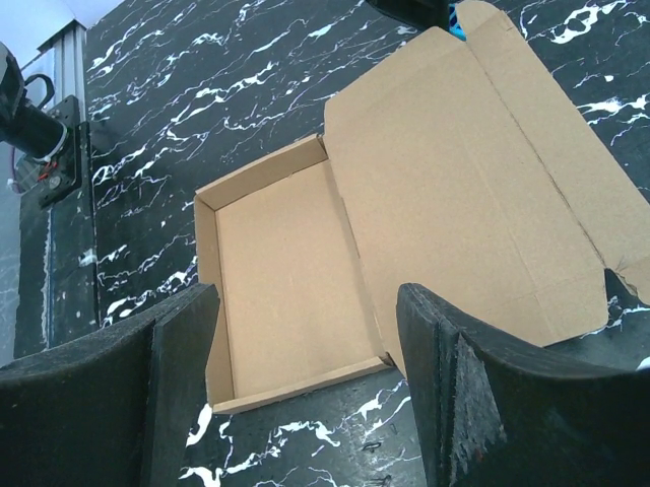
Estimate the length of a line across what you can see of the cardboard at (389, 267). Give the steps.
True size ≈ 31.0 cm
Opposite edges: (209, 396), (588, 126)
Apparent size = sqrt((588 - 209)^2 + (396 - 126)^2) = 465 px
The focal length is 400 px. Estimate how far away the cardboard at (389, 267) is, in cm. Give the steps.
Depth = focal length * true size / apparent size = 400 * 31.0 / 465 = 26.7 cm
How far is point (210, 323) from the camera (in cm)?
14.6
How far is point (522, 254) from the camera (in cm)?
22.8
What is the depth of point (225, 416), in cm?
31.7
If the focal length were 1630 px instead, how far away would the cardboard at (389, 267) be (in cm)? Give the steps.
Depth = focal length * true size / apparent size = 1630 * 31.0 / 465 = 108.7 cm
